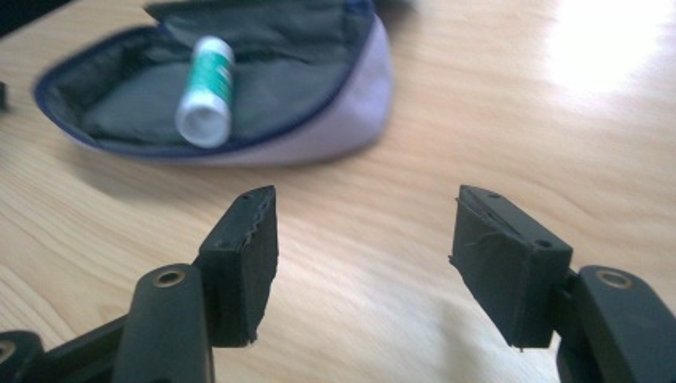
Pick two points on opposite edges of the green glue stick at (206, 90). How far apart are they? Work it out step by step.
True size ≈ 2.3 cm
Opposite edges: (186, 90), (229, 92)
Size in the image = √((229 − 186)² + (92 − 90)²) = 43 px
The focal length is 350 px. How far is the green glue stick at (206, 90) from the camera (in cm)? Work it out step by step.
Depth = focal length × true size / size in the image = 350 × 2.3 / 43 = 18.7 cm
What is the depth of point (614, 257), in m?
0.128
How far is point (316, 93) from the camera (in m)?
0.213
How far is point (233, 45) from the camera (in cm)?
26.6
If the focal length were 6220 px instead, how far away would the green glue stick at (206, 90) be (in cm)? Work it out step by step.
Depth = focal length × true size / size in the image = 6220 × 2.3 / 43 = 332.7 cm
